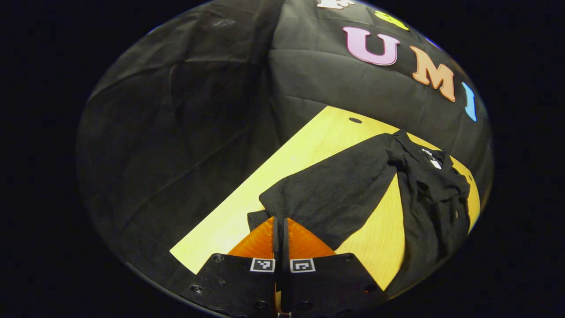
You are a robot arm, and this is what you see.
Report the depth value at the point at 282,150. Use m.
0.26 metres.
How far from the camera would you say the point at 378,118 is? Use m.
0.56 metres.
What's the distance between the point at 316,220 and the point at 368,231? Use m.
0.08 metres.
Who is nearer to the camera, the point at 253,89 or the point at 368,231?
The point at 368,231.
